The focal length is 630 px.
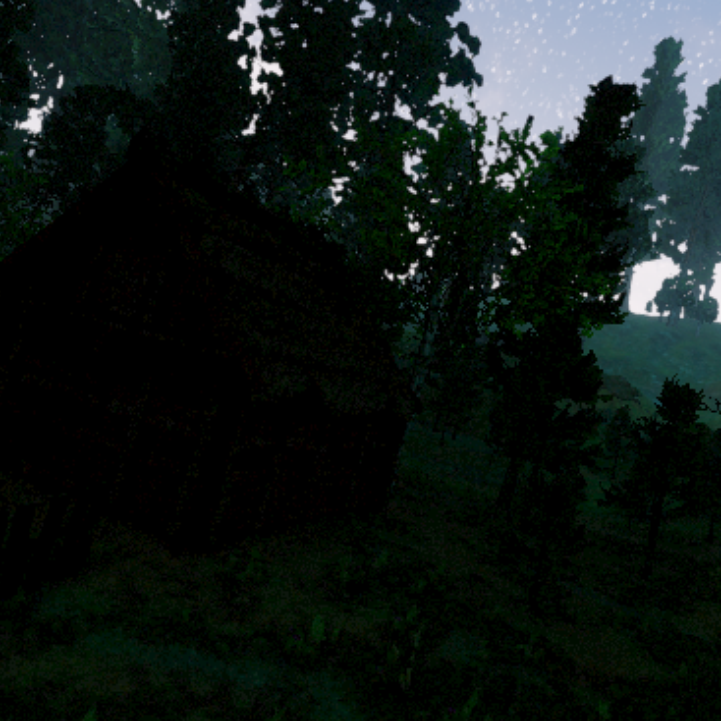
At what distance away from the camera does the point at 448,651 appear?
411 inches

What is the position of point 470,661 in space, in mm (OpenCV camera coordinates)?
(1844, 4765, 10216)

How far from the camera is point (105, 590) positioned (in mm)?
10269

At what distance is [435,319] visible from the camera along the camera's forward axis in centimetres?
2284

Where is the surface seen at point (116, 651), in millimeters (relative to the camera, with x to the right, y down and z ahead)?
(-2854, 3505, 8563)

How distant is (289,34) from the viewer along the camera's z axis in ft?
186

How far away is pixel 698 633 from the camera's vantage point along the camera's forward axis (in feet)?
46.4

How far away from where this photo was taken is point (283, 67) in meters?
60.5

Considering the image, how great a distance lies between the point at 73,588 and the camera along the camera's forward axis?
10.1m

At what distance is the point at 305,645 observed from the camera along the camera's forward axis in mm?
9099

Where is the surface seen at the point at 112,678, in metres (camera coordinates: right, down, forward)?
(-2.68, 3.55, 7.93)

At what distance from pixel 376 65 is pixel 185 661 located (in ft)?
212

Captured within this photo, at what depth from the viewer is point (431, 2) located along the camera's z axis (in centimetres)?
6737

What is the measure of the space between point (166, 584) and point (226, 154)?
61.6 metres
